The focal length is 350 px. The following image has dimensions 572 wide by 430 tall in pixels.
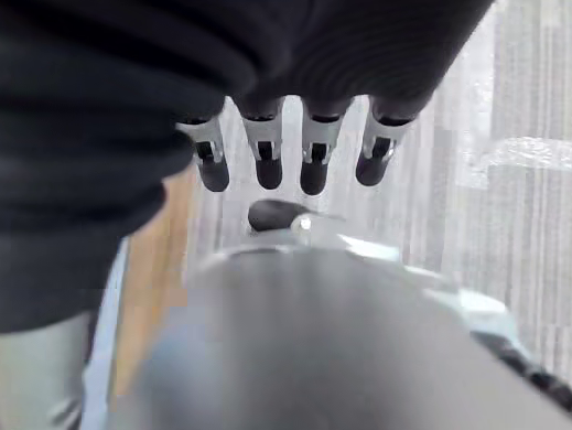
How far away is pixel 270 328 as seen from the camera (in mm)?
78

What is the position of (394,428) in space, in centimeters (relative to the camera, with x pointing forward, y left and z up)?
(8.0, -2.5, -4.9)

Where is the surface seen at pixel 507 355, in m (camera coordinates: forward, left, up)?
(0.138, -0.086, -0.055)

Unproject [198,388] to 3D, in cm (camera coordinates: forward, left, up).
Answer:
(8.6, 2.2, -4.3)

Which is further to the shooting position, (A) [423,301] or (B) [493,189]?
(B) [493,189]

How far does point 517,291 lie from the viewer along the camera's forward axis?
53.9 cm

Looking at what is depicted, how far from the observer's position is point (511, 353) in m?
0.140

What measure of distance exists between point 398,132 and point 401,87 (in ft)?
0.211

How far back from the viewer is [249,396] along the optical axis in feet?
0.232

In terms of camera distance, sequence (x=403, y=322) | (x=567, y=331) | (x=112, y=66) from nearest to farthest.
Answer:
(x=112, y=66)
(x=403, y=322)
(x=567, y=331)

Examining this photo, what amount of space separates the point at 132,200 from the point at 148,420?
5.3cm

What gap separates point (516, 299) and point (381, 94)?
0.577 m

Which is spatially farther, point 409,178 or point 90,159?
point 409,178

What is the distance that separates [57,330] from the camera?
0.060 meters

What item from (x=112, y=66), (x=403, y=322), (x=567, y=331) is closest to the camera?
(x=112, y=66)

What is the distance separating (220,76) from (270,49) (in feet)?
0.035

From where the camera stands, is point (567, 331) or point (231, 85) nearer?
point (231, 85)

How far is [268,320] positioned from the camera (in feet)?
0.264

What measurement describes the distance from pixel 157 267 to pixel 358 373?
544 millimetres

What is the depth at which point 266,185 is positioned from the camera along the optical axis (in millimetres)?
187

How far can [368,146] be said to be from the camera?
165 millimetres

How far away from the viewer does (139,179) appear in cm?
6.0

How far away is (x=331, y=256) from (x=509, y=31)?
0.618 meters
